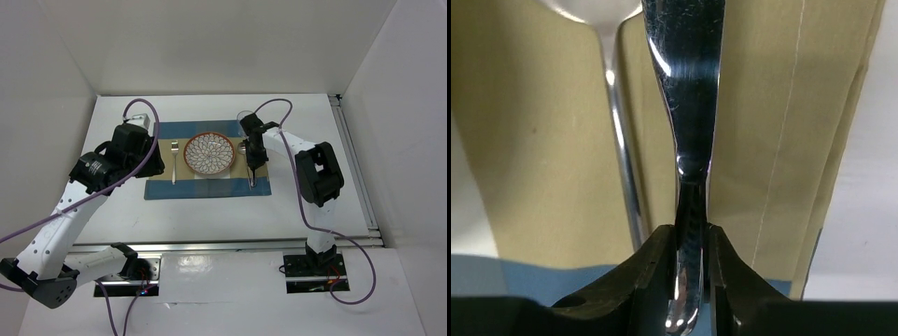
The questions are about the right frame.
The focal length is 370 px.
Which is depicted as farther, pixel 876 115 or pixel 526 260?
pixel 526 260

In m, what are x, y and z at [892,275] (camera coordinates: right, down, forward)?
(0.109, 0.054, 0.170)

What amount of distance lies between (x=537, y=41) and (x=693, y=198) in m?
0.074

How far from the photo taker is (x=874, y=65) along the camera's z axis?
0.122m

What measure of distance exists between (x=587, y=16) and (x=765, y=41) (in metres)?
0.058

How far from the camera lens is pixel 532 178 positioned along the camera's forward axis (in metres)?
0.156

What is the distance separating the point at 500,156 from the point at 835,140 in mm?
132

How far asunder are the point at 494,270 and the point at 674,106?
13.4cm

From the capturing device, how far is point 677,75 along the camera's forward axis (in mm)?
110

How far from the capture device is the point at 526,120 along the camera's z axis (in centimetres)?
14.3

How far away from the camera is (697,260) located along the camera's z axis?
13.7 cm

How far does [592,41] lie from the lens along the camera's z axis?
0.414ft

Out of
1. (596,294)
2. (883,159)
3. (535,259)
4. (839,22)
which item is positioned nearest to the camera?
(596,294)

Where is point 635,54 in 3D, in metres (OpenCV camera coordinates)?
(-0.013, -0.038, 0.127)

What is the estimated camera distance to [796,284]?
177 mm

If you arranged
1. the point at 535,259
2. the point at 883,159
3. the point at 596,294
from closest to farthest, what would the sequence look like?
1. the point at 596,294
2. the point at 883,159
3. the point at 535,259

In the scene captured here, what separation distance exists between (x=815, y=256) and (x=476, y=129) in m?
0.155

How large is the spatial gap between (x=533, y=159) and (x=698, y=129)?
0.240ft

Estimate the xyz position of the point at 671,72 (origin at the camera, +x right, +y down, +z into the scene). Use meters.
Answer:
(-0.001, -0.028, 0.110)

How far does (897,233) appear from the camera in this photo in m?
0.157

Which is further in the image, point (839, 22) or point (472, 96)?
point (472, 96)

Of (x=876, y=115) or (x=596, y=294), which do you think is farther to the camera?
(x=876, y=115)

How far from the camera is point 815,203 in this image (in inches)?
5.98
